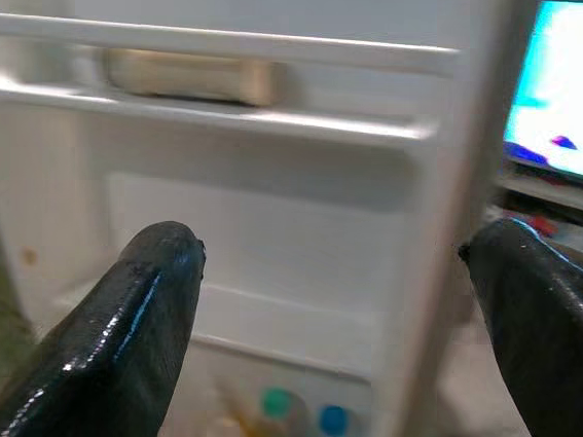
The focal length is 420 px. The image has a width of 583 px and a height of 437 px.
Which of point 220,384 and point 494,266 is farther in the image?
point 220,384

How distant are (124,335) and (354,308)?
336 millimetres

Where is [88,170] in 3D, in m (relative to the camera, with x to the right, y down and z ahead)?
(-0.195, -0.047, 0.408)

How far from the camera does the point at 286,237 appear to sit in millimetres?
375

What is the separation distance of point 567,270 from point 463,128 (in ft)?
0.588

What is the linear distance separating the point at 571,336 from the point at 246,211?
32.3 centimetres

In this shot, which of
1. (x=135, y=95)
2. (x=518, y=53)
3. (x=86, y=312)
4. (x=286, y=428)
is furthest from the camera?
(x=286, y=428)

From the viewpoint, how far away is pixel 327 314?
1.278 feet

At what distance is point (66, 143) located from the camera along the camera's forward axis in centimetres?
38.8

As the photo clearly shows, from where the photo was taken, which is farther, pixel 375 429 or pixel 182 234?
pixel 375 429

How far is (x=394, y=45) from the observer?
9.28 inches

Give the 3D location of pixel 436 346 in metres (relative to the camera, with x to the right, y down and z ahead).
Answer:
(0.112, 0.098, 0.314)

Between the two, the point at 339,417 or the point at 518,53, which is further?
the point at 339,417

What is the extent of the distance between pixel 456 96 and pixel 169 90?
0.626ft

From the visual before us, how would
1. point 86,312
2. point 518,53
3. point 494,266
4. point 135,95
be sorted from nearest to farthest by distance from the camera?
point 86,312, point 494,266, point 518,53, point 135,95

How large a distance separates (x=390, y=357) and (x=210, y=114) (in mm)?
224

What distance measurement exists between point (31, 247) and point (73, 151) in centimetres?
9.5

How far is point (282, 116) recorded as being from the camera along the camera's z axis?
28.0 cm

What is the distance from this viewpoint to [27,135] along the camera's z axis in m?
0.357

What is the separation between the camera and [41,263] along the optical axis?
39.5cm

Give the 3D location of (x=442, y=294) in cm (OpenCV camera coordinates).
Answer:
(10.7, 5.4, 28.9)

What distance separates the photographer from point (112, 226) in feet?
1.418

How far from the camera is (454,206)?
258 mm
